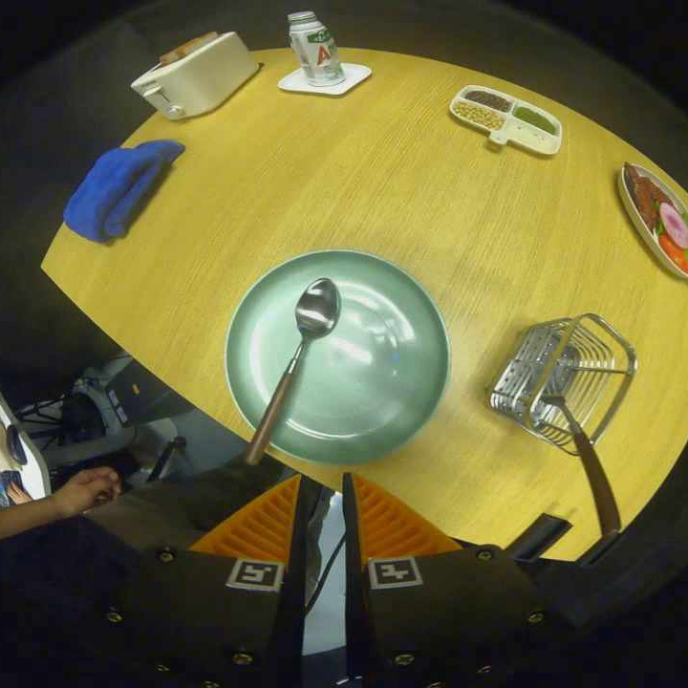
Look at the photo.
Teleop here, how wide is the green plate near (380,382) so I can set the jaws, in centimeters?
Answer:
approx. 21.1cm
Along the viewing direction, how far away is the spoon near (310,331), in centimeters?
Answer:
approx. 29.4cm
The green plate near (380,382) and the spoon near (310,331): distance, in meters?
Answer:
approx. 0.087m
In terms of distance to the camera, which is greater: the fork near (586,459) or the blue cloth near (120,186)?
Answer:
the blue cloth
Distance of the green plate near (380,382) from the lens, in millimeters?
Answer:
approx. 290mm
